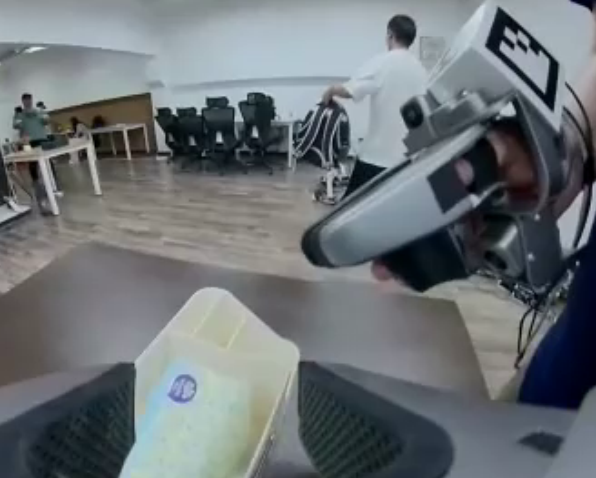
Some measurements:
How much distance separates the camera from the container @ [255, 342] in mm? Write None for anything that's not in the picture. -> That's 274 mm.
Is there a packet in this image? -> Yes.
